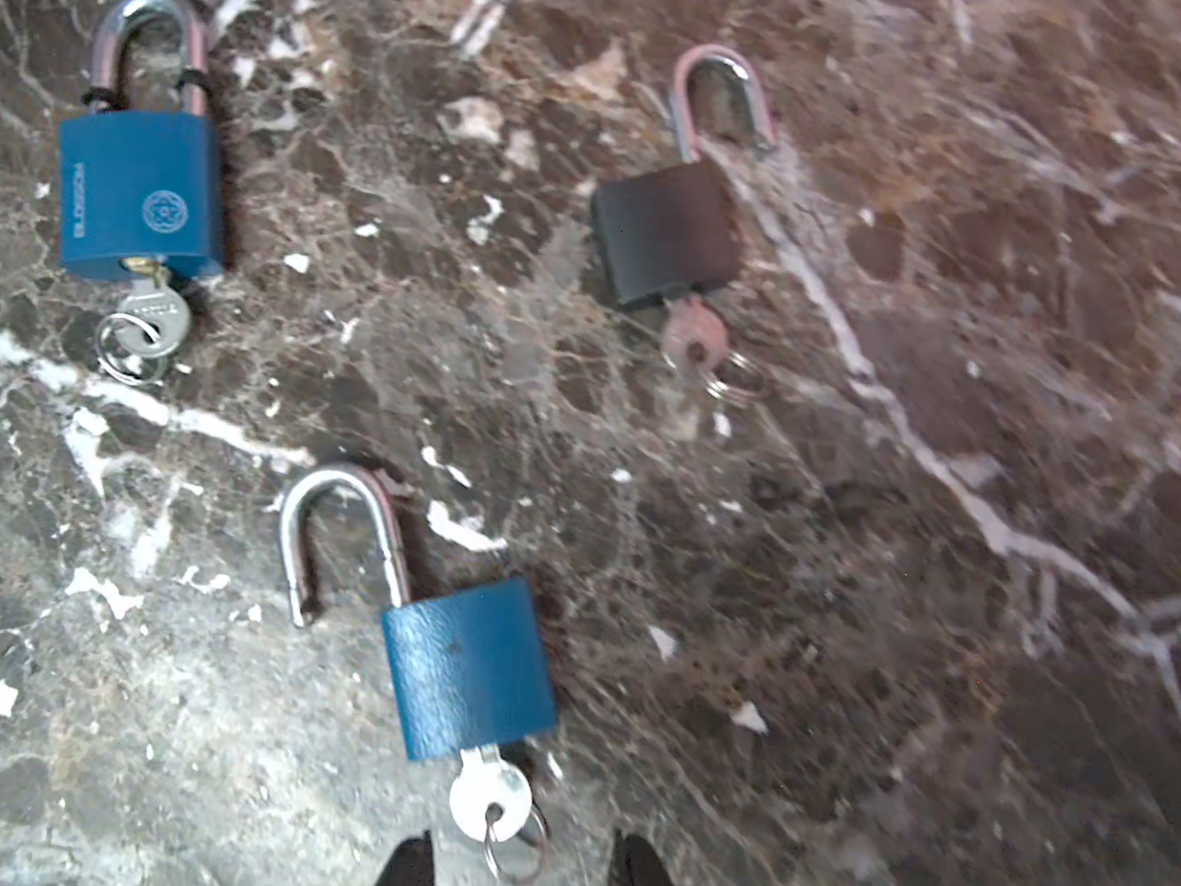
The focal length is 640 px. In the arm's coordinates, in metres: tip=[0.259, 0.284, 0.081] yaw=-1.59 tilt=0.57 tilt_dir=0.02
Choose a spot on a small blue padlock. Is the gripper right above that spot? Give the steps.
Small blue padlock: at (465, 667)
Where the gripper would land: (515, 758)
Offset right in the image ≈ -0.011 m
Offset up in the image ≈ 0.021 m
Image right, in the arm's axes = (cos(yaw), sin(yaw)) = (cos(-1.59), sin(-1.59)) = (-0.019, -1.000)
Image up, in the arm's axes = (-sin(yaw), cos(yaw)) = (1.000, -0.019)
Move = offset right * image right + offset up * image up = -0.011 * (-0.019, -1.000) + 0.021 * (1.000, -0.019) = (0.021, 0.011) m
Goal = tip + move = (0.259, 0.284) + (0.021, 0.011) = (0.280, 0.295) m
Distance to move = sqrt(0.021^2 + 0.011^2) = 0.024 m
Lined up (within 0.02 m)? 0.024 >= 0.02, so no
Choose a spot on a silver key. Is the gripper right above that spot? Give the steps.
Silver key: at (489, 798)
Where the gripper would land: (515, 758)
Offset right in the image ≈ -0.007 m
Offset up in the image ≈ -0.009 m
Image right, in the arm's axes = (cos(yaw), sin(yaw)) = (cos(-1.59), sin(-1.59)) = (-0.019, -1.000)
Image up, in the arm's axes = (-sin(yaw), cos(yaw)) = (1.000, -0.019)
Move = offset right * image right + offset up * image up = -0.007 * (-0.019, -1.000) + (-0.009) * (1.000, -0.019) = (-0.009, 0.007) m
Goal = tip + move = (0.259, 0.284) + (-0.009, 0.007) = (0.250, 0.291) m
Distance to move = sqrt((-0.009)^2 + 0.007^2) = 0.011 m
Lined up (within 0.02 m)? 0.011 < 0.02, so yes
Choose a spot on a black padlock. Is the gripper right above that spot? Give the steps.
Black padlock: at (668, 235)
Where the gripper would land: (515, 758)
Offset right in the image ≈ 0.038 m
Offset up in the image ≈ 0.118 m
Image right, in the arm's axes = (cos(yaw), sin(yaw)) = (cos(-1.59), sin(-1.59)) = (-0.019, -1.000)
Image up, in the arm's axes = (-sin(yaw), cos(yaw)) = (1.000, -0.019)
Move = offset right * image right + offset up * image up = 0.038 * (-0.019, -1.000) + 0.118 * (1.000, -0.019) = (0.117, -0.040) m
Goal = tip + move = (0.259, 0.284) + (0.117, -0.040) = (0.376, 0.244) m
Distance to move = sqrt(0.117^2 + (-0.040)^2) = 0.124 m
Lined up (within 0.02 m)? 0.124 >= 0.02, so no
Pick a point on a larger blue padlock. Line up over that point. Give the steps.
Larger blue padlock: at (140, 190)
Where the gripper would land: (515, 758)
Offset right in the image ≈ -0.091 m
Offset up in the image ≈ 0.128 m
Image right, in the arm's axes = (cos(yaw), sin(yaw)) = (cos(-1.59), sin(-1.59)) = (-0.019, -1.000)
Image up, in the arm's axes = (-sin(yaw), cos(yaw)) = (1.000, -0.019)
Move = offset right * image right + offset up * image up = -0.091 * (-0.019, -1.000) + 0.128 * (1.000, -0.019) = (0.130, 0.089) m
Goal = tip + move = (0.259, 0.284) + (0.130, 0.089) = (0.389, 0.373) m
Distance to move = sqrt(0.130^2 + 0.089^2) = 0.158 m
Lined up to begin with (within 0.02 m)? 0.158 >= 0.02, so no
